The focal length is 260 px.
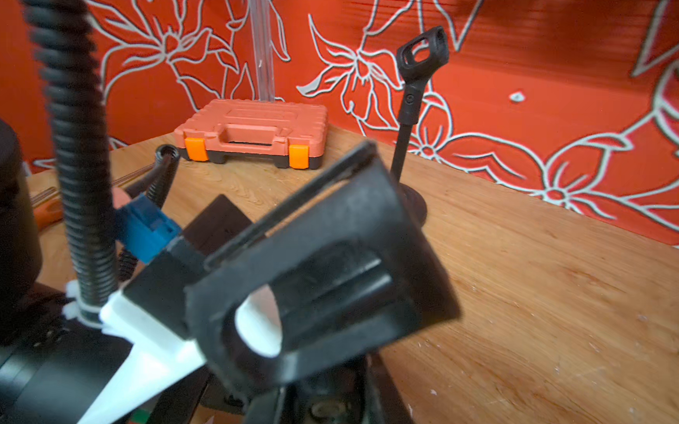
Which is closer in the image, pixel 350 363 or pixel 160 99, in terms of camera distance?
pixel 350 363

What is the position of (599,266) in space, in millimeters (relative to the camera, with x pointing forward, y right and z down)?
(353, 332, 65)

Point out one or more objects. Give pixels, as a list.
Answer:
- clip [325, 282]

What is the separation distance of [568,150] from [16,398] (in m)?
0.627

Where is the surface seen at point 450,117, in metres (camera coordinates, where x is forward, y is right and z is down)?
(0.526, 0.219, -0.177)

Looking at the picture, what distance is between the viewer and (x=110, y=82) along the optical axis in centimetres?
48.9

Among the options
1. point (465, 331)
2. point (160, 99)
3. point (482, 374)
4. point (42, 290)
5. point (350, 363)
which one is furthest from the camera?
point (160, 99)

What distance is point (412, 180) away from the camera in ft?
1.571

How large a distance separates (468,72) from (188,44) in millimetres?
603

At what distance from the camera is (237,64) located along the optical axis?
69.0 centimetres

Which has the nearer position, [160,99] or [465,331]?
[465,331]

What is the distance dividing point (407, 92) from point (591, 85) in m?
0.305

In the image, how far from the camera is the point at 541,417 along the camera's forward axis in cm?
22.2

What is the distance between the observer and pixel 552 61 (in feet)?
1.333

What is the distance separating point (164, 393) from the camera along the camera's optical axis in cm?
10.7

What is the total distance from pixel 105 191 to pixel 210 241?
1.13 inches

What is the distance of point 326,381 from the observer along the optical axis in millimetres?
66

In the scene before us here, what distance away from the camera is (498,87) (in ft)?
1.507
